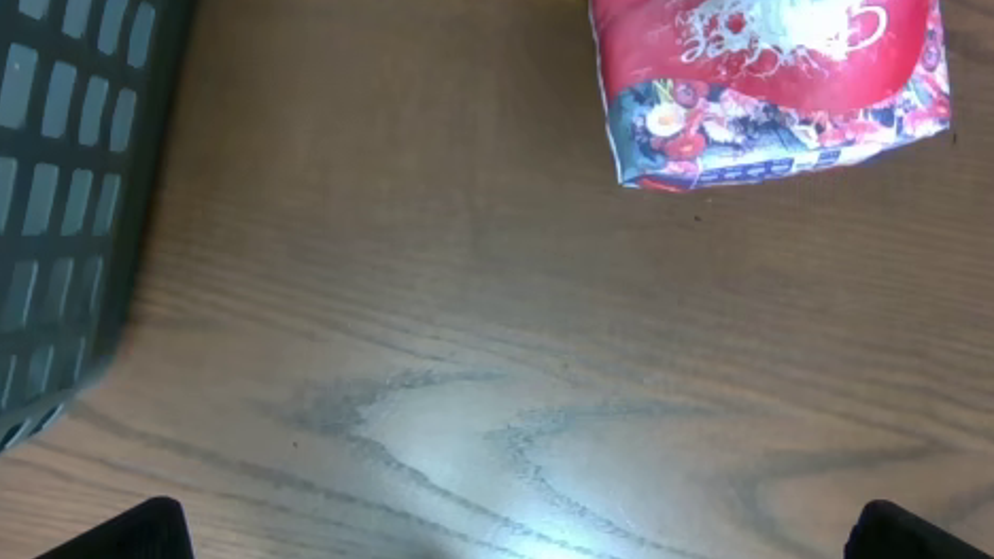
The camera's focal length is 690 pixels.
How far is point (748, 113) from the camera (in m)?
0.271
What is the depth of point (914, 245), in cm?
32.4
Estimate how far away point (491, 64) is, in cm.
33.1
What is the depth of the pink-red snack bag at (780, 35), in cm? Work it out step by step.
Actual size ≈ 13.4 cm
Endpoints: (600, 56), (940, 17)
Size in the image = sqrt((940 - 600)^2 + (56 - 17)^2) = 342 px
Depth = focal length * actual size / size in the image = 690 * 13.4 / 342 = 27.0 cm
